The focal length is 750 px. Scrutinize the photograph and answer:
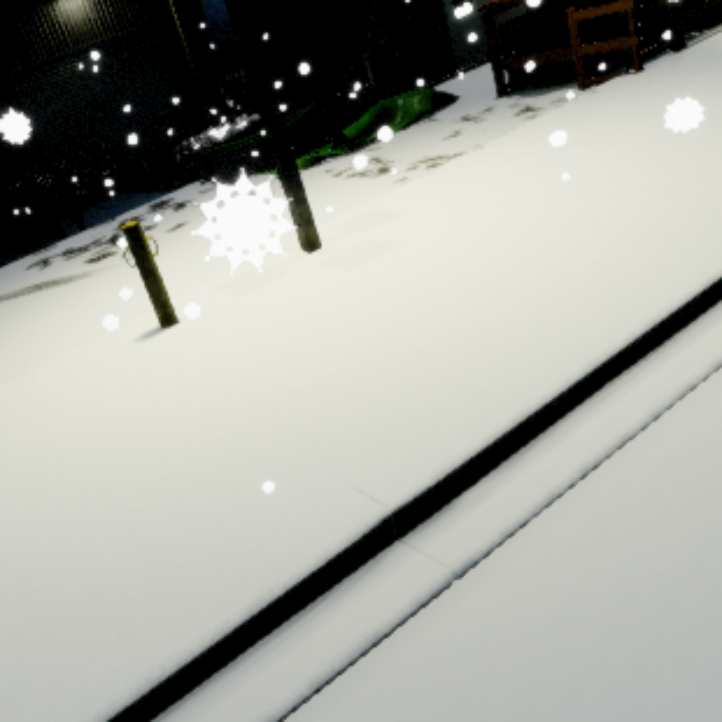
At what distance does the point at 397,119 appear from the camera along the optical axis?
52.3 ft

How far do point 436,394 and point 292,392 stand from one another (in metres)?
1.18

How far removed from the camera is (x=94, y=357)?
767cm

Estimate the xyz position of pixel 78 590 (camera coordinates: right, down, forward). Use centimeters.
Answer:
(-164, 132, 409)

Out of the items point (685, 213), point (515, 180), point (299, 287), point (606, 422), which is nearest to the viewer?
point (606, 422)

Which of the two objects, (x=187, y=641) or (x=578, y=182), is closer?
(x=187, y=641)

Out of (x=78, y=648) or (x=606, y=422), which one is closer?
(x=78, y=648)

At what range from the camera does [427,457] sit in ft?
14.5

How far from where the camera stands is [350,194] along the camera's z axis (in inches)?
460

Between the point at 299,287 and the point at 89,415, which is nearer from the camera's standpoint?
the point at 89,415

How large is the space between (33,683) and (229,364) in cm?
342

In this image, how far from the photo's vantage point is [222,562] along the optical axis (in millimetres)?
4017

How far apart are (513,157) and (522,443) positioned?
6.50m

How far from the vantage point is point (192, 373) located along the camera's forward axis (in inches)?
257

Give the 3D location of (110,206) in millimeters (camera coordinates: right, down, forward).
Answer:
(-6396, -3930, 18124)

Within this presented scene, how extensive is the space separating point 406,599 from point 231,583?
34.8 inches

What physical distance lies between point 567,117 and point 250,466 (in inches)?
340

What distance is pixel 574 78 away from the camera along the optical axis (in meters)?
14.8

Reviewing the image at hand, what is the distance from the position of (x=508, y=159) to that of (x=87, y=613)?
8.23 m

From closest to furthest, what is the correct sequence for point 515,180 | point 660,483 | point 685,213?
point 660,483, point 685,213, point 515,180

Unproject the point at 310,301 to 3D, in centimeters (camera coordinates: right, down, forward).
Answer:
(-54, -59, 741)

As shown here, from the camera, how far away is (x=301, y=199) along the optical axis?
869 cm

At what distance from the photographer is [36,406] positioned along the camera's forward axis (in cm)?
685
